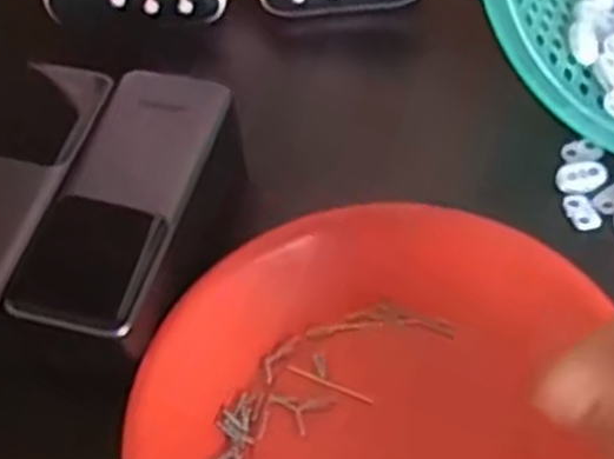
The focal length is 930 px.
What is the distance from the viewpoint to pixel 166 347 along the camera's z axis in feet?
1.22

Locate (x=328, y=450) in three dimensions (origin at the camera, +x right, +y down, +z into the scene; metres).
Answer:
(0.008, 0.087, 0.360)

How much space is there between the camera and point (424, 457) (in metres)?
0.36

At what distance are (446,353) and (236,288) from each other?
92 millimetres

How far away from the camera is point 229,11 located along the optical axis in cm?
50.2

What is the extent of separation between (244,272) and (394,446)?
0.10 metres

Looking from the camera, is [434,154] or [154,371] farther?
[434,154]

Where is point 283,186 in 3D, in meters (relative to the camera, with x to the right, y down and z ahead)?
(-0.015, -0.027, 0.589)

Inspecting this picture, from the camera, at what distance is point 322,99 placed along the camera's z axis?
0.59 meters

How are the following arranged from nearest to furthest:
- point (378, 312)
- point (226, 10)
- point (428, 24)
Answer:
point (378, 312)
point (226, 10)
point (428, 24)

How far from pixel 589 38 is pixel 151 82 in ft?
0.67

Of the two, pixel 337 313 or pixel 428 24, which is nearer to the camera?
pixel 337 313

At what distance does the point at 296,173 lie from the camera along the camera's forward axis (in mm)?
598

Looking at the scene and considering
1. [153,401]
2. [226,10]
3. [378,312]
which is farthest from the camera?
[226,10]

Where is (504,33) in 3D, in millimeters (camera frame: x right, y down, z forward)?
(84, -83, 401)

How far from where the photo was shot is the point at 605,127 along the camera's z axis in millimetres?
417

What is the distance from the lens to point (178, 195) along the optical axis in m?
0.38

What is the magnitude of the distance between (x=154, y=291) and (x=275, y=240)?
5.7 centimetres

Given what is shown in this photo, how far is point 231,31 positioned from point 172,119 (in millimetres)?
118

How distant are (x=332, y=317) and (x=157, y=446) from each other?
0.316 ft

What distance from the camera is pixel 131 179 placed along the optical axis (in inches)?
15.30

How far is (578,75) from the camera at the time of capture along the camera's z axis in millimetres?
425
